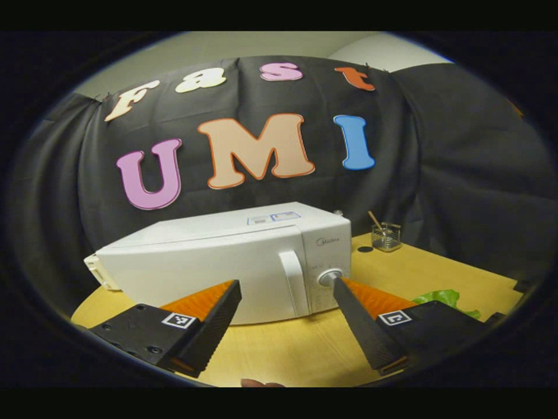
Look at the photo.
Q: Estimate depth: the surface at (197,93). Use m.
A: 0.498 metres
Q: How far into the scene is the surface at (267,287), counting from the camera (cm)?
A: 23.5 centimetres
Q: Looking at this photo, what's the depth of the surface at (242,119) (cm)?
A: 54.6 centimetres
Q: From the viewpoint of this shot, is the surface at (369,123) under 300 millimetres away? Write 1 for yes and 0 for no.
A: 0
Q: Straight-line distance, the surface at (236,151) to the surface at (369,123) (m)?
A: 0.518 metres
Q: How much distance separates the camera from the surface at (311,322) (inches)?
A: 10.7 inches
